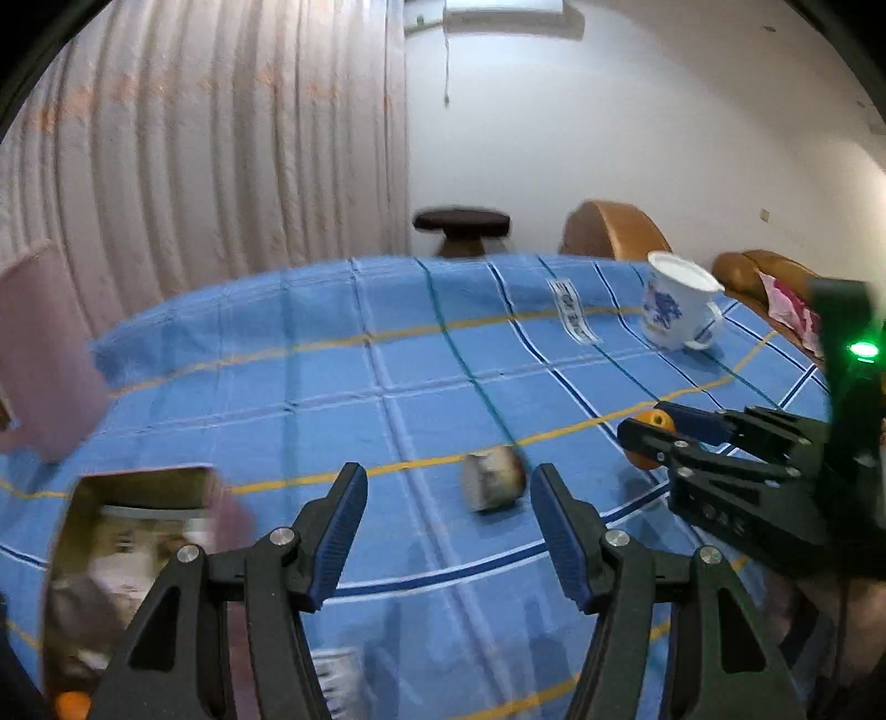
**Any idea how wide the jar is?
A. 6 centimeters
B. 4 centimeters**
B.

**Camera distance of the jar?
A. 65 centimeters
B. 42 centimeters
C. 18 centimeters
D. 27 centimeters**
C.

